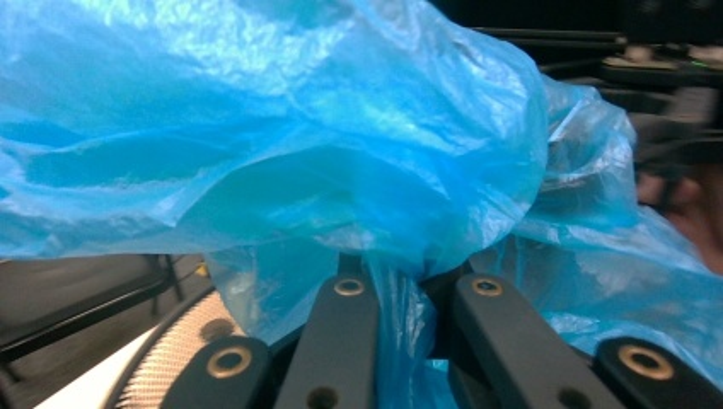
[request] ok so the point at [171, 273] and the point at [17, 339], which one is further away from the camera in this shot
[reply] point at [171, 273]
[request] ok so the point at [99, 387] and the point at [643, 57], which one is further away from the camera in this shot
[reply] point at [99, 387]
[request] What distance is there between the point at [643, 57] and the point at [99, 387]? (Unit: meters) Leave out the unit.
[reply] 0.631
